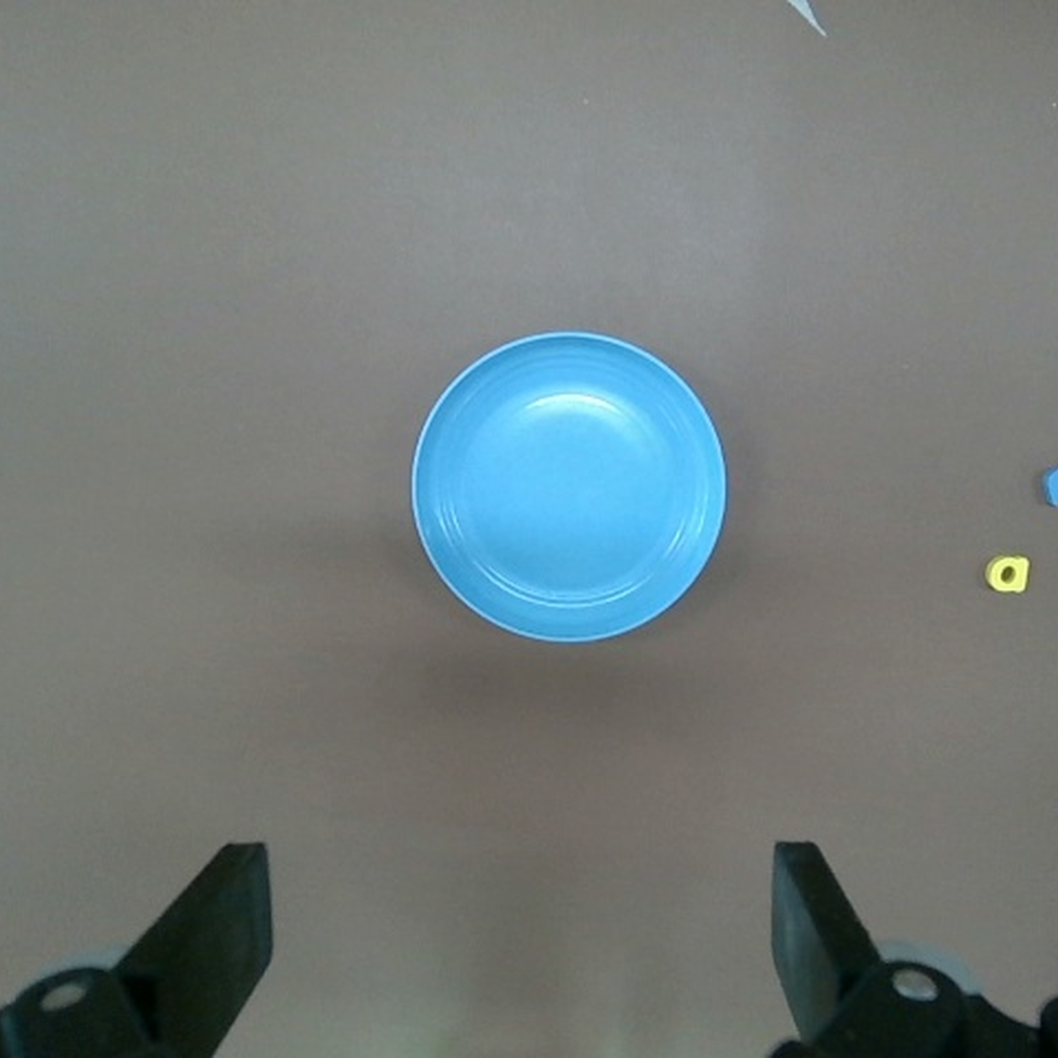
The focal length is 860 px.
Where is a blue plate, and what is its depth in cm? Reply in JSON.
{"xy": [567, 483], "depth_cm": 55.2}
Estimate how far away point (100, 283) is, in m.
0.533
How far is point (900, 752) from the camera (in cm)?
60.2
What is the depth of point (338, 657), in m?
0.583
